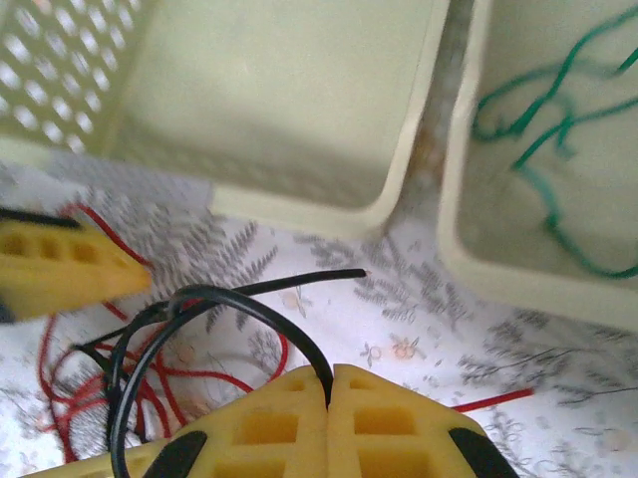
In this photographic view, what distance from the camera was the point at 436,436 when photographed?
0.201ft

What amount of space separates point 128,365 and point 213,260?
0.077 meters

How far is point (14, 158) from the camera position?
162mm

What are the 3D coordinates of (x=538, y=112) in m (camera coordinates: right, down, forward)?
(0.113, -0.066, 0.201)

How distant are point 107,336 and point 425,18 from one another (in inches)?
10.42

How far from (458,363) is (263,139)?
0.533ft

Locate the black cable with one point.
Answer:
[248,304]

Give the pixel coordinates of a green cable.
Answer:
(542,141)

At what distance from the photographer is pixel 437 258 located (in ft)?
0.655

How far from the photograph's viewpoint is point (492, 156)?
0.201m

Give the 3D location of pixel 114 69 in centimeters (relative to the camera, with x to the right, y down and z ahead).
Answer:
(-13.3, -10.9, 24.7)

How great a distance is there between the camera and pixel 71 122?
8.95 inches

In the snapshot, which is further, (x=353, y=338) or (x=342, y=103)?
(x=342, y=103)

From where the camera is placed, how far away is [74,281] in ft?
0.521

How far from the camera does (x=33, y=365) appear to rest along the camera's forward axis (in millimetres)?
235

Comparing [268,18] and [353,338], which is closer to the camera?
[353,338]

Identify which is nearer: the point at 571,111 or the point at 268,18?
the point at 571,111

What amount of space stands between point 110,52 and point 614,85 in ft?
0.947

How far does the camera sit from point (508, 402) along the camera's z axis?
0.180 meters
